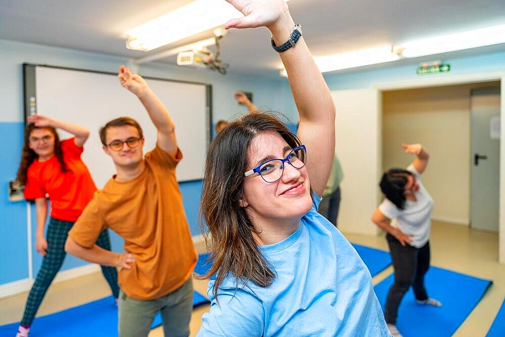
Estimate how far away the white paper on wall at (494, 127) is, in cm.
557.4
